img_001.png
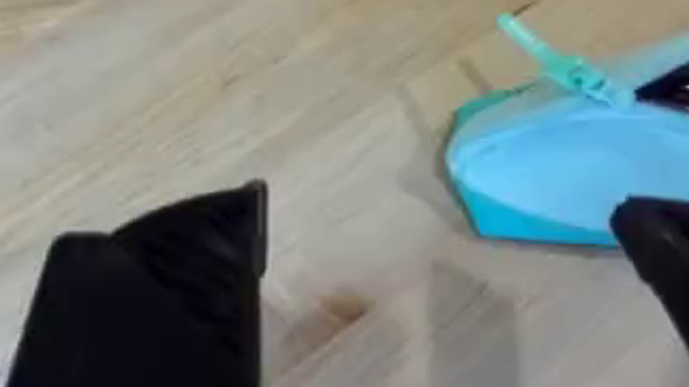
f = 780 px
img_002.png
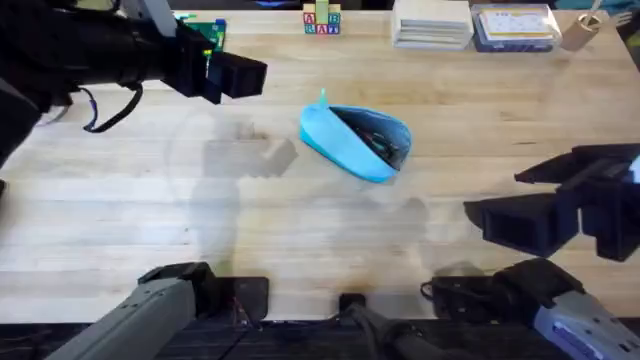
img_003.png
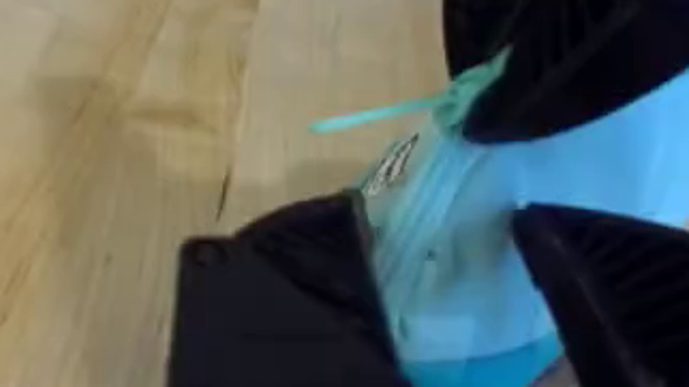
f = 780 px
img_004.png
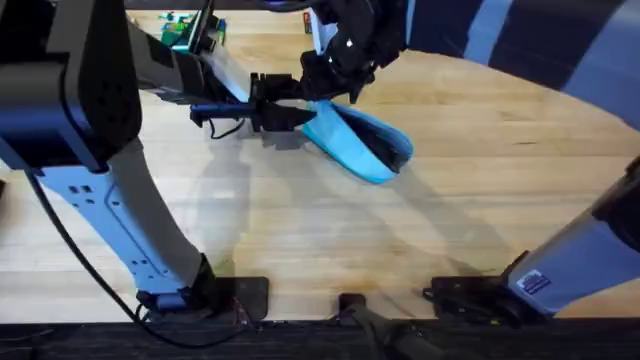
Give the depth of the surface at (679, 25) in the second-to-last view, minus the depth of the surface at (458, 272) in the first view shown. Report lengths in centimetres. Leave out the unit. -26.9
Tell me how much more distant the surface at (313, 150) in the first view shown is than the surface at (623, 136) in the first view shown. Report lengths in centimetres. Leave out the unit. 6.5
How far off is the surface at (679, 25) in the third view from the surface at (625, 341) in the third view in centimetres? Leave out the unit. 6.1
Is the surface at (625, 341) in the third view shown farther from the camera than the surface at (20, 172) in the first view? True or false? false
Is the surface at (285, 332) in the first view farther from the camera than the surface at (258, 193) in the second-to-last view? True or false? true
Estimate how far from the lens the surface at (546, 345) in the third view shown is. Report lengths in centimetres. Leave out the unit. 23.9
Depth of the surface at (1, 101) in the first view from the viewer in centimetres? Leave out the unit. 40.9
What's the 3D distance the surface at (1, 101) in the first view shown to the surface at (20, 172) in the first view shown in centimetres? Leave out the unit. 4.2
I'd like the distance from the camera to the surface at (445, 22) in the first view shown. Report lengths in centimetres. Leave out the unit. 45.8
